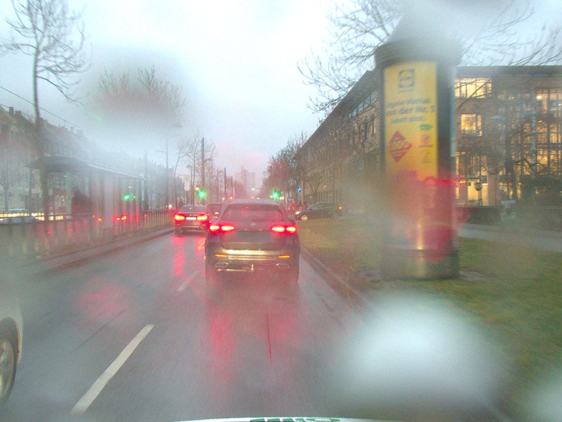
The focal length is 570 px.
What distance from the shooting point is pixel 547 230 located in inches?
886

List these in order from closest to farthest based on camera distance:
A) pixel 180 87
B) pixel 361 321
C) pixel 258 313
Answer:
pixel 361 321 → pixel 258 313 → pixel 180 87

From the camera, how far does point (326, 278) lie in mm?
10308

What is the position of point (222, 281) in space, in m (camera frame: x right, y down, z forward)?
(-1.05, 1.21, 10.20)

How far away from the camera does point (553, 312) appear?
6.92 metres

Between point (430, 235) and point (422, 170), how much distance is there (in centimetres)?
119

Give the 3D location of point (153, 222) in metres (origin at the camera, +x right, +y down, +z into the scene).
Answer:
(-6.48, 0.57, 28.65)

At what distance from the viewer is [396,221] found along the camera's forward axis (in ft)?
36.3

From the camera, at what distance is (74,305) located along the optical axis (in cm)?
832

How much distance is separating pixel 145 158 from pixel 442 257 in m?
22.2

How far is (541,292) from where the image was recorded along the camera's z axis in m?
8.48

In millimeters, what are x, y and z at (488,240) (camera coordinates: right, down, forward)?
(6321, 856, 17526)

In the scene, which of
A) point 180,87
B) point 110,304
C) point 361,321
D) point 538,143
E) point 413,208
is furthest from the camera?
point 538,143

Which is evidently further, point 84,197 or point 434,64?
point 84,197

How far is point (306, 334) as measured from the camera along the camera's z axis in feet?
32.8

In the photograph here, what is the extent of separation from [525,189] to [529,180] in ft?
2.50

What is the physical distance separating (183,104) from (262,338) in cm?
2219

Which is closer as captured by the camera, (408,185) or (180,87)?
(408,185)

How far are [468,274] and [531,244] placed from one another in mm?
5255

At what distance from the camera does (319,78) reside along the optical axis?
781 inches

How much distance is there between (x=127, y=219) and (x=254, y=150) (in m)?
14.2

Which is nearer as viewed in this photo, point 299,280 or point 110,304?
point 110,304

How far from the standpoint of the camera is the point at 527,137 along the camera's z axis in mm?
36536
